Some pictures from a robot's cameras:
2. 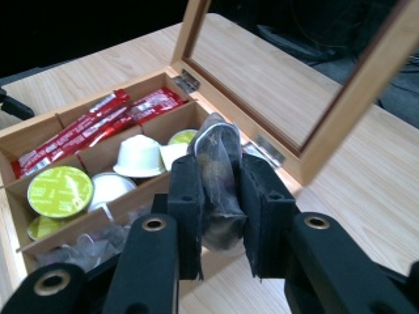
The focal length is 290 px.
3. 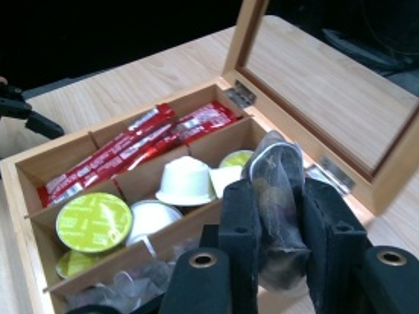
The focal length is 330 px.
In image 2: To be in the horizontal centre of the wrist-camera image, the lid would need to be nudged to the right.
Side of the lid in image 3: left.
